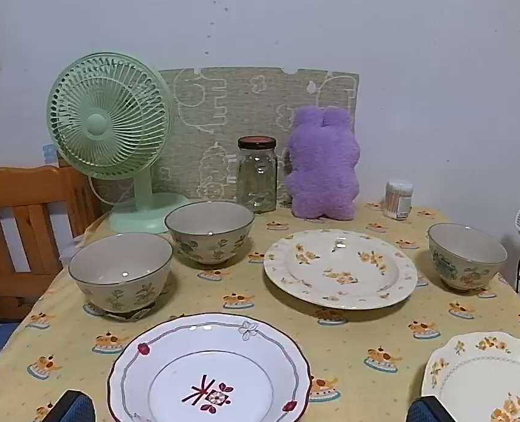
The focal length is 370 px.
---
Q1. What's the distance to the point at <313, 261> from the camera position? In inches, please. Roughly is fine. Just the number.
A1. 21

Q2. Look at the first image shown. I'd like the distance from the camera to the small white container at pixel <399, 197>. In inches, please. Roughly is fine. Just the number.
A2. 28

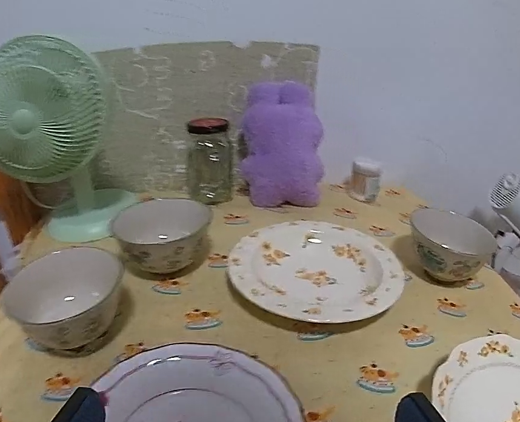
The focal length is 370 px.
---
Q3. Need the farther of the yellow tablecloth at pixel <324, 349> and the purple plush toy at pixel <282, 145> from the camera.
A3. purple plush toy

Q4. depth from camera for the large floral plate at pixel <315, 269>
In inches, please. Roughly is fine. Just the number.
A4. 18

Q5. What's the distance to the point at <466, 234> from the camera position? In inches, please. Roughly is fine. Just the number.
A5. 19

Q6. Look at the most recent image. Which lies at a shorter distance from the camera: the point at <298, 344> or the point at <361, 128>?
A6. point at <298, 344>

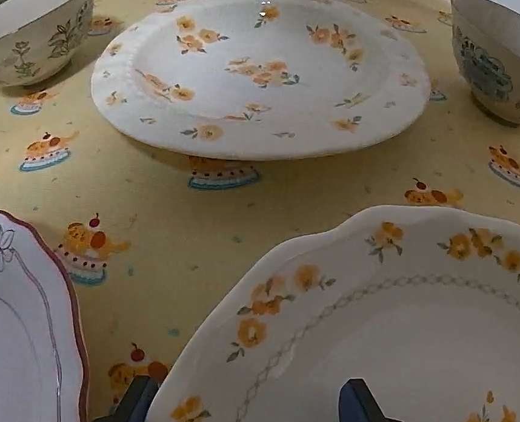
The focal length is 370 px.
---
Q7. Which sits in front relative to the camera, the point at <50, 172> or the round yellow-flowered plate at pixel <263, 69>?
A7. point at <50, 172>

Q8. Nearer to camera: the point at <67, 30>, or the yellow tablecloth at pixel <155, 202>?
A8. yellow tablecloth at pixel <155, 202>

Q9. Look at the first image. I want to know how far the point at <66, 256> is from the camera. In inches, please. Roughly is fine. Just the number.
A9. 29

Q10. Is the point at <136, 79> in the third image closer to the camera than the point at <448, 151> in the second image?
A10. yes

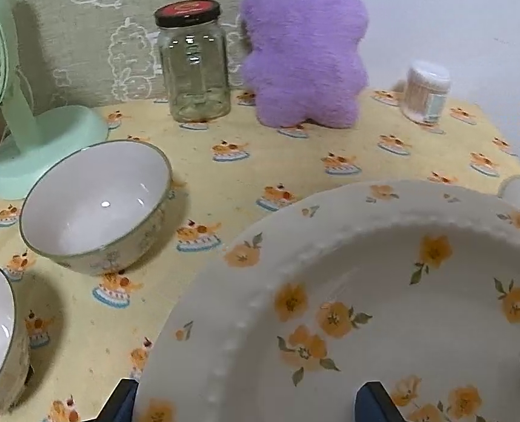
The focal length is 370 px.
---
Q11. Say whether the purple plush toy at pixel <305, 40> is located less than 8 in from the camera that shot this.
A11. no

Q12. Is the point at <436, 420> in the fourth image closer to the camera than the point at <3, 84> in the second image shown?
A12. yes

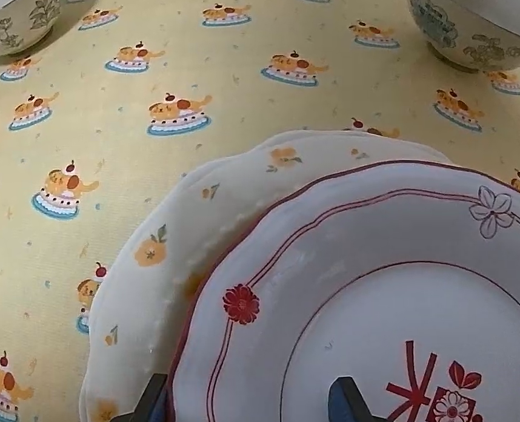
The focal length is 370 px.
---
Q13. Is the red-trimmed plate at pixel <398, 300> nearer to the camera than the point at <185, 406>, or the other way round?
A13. point at <185, 406>

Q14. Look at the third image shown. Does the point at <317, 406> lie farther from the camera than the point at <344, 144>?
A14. no

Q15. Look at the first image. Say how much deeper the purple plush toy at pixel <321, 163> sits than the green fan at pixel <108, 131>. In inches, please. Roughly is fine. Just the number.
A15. 6

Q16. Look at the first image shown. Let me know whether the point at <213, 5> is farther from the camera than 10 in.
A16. yes

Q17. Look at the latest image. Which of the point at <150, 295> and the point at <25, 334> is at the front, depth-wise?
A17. point at <150, 295>

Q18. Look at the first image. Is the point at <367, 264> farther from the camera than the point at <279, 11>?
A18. no

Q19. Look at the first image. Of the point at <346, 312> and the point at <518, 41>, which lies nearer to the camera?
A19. point at <346, 312>

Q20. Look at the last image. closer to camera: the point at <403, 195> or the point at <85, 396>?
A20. point at <85, 396>

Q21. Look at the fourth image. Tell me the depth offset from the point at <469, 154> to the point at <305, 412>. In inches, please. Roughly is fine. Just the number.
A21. -12

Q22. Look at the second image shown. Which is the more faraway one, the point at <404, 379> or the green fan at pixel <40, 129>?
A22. green fan at pixel <40, 129>

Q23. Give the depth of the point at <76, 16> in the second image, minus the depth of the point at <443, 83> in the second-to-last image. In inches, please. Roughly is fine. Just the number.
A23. 6

